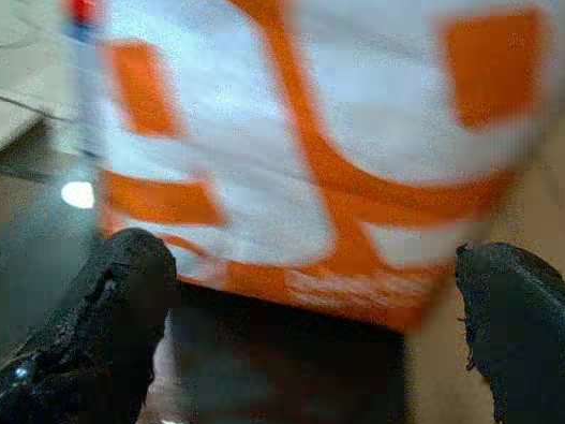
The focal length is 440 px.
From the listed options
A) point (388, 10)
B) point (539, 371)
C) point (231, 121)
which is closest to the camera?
point (539, 371)

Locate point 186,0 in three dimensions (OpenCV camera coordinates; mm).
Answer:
(-51, -111, 229)

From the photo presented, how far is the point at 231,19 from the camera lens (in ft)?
0.734

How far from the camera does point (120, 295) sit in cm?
7.3

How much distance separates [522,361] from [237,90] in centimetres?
20.0

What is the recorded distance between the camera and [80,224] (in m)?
0.387

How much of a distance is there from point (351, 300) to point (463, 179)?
11.6 cm

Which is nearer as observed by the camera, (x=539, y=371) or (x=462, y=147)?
(x=539, y=371)

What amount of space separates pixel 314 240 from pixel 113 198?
15.3 cm

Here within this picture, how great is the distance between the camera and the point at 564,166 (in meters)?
0.224

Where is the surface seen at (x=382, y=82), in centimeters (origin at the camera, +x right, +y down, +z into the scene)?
(4.9, -6.4, 21.4)

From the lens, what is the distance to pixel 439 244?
26.1 cm

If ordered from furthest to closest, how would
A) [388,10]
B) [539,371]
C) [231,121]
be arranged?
[231,121], [388,10], [539,371]

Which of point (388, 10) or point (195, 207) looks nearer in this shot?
point (388, 10)

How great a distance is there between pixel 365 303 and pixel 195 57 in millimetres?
192

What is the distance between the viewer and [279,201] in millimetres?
270

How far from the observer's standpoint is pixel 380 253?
0.898ft

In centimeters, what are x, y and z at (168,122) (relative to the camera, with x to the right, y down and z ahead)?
(-7.0, -5.5, 26.8)

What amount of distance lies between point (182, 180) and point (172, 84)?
63 millimetres

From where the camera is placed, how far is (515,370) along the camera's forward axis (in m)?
0.079

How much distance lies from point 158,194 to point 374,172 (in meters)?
0.150

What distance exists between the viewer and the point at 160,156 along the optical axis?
0.284m

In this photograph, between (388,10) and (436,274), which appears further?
(436,274)
